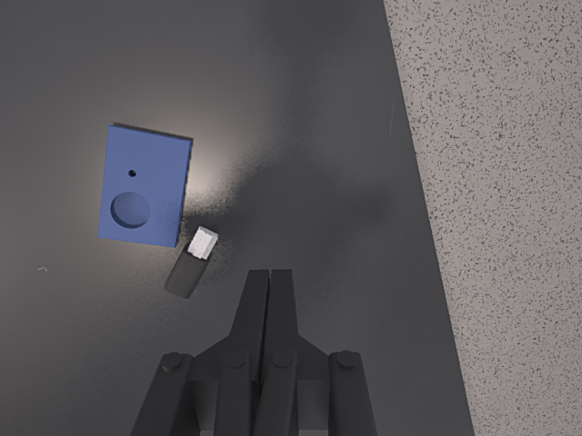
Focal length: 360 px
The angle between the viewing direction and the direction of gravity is 17 degrees.
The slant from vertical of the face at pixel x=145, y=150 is 90 degrees.
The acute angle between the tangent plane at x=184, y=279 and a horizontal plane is 0 degrees.
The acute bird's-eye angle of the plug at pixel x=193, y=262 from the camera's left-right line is 60 degrees.
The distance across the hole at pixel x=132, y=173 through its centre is 0.4 cm.
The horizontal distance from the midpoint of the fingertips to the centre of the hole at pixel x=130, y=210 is 6.8 cm.
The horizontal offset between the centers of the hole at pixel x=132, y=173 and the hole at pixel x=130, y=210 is 2.0 cm.
